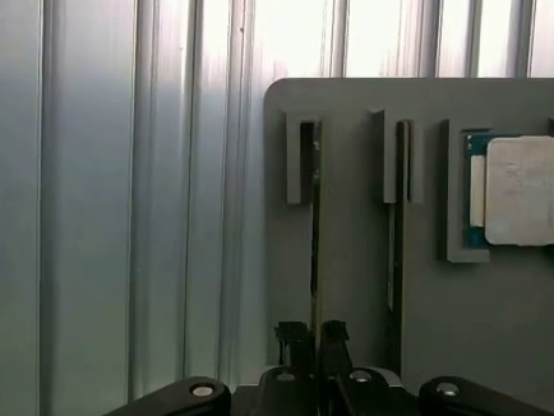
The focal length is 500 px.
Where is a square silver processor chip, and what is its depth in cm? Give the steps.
Location: (539, 175)
Endpoints: (538, 137), (538, 245)
Apparent size = 245 − 137 = 108 px
Physical size ≈ 4.3 cm
Distance from the camera = focal length × physical size / apparent size = 500 × 4.3 / 108 = 19.9 cm
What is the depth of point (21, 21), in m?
0.21
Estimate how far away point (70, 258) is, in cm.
21.7
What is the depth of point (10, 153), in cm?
21.4
